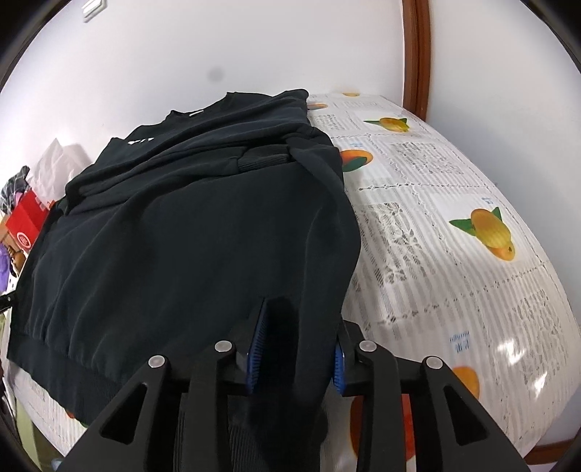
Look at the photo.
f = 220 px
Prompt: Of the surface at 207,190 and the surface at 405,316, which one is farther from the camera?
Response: The surface at 207,190.

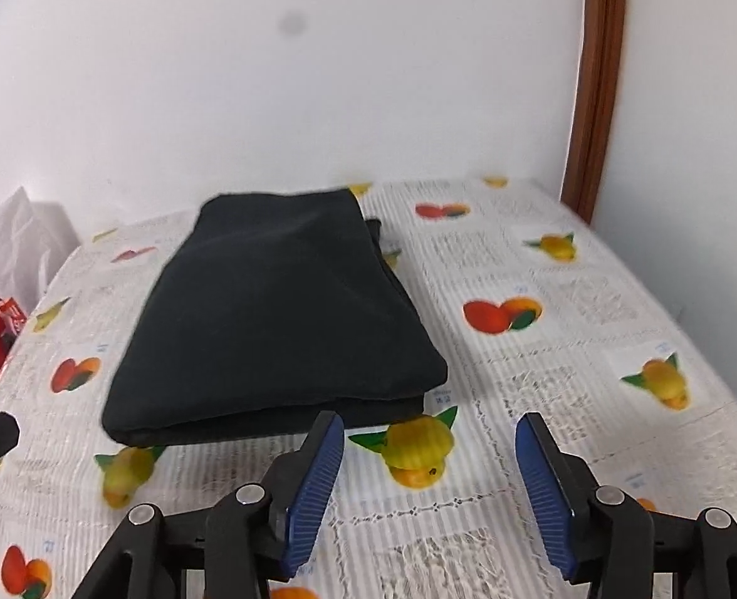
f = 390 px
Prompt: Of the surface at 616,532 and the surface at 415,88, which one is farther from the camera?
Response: The surface at 415,88.

